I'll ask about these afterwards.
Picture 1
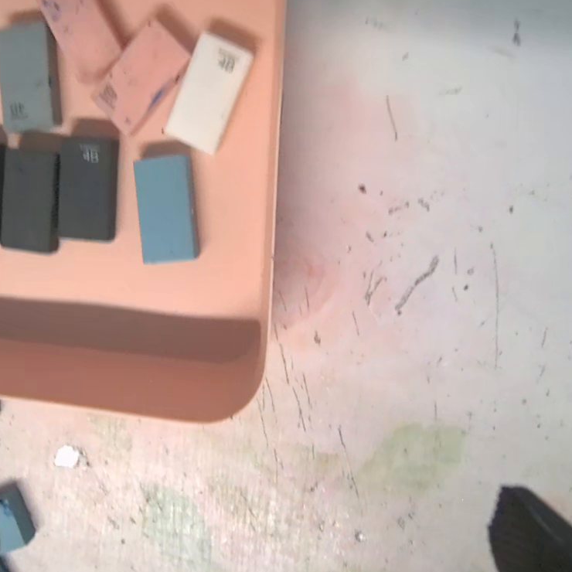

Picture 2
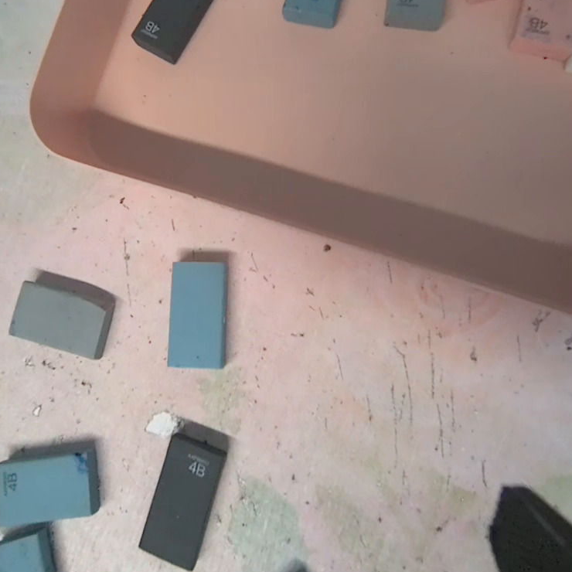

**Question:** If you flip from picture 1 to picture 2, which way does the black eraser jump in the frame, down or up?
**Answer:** down

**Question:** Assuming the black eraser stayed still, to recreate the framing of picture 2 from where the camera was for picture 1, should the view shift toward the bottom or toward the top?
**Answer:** toward the top

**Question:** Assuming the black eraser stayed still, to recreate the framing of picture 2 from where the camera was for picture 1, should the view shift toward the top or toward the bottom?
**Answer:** toward the top

